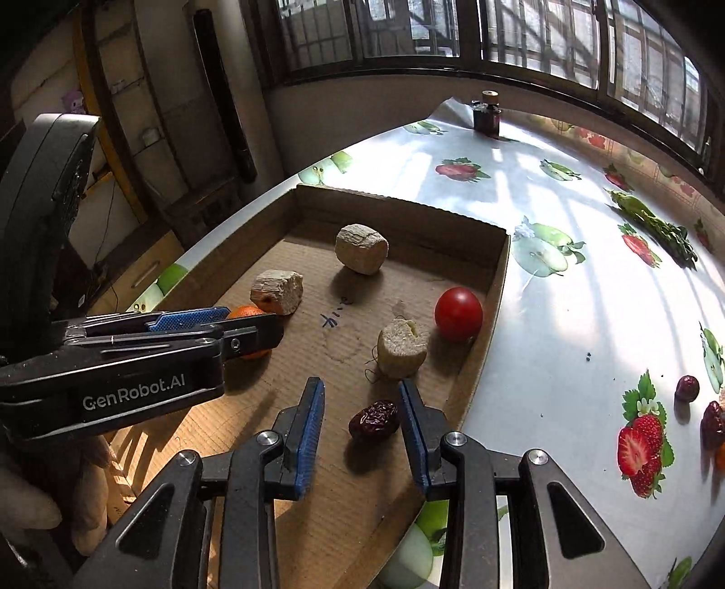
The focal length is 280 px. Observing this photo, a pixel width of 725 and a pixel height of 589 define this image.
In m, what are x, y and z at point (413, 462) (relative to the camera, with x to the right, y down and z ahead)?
(0.017, 0.048, 0.078)

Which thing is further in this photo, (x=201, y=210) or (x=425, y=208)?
(x=201, y=210)

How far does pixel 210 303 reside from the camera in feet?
0.68

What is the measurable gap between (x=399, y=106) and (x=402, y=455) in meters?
1.44

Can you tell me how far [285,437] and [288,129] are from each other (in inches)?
76.90

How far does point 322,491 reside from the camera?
117 mm

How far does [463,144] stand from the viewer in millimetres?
389

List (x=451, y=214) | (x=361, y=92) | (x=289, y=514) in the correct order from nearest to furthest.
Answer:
(x=289, y=514), (x=451, y=214), (x=361, y=92)

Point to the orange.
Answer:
(247,313)

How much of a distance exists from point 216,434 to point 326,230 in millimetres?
192

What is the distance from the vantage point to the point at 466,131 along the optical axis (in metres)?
0.44

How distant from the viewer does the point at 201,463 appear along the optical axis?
0.06 m

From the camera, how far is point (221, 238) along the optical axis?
0.24 meters

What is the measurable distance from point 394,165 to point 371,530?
391 mm

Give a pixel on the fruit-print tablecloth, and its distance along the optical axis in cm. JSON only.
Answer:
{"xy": [567, 326], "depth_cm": 15.8}

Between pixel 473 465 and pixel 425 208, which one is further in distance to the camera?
pixel 425 208

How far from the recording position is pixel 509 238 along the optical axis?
166 mm

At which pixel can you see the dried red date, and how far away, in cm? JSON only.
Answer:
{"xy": [374, 419], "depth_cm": 12.3}

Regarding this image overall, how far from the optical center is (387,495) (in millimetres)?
113

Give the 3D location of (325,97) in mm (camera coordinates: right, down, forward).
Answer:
(-185, -1214, 1217)
